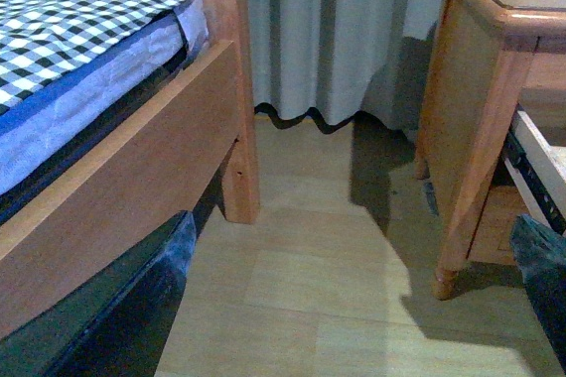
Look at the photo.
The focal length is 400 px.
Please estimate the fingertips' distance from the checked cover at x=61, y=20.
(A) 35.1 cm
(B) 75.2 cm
(A) 35.1 cm
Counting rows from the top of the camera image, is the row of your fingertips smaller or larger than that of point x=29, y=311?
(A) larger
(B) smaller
(B) smaller
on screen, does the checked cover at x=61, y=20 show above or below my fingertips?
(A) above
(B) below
(A) above
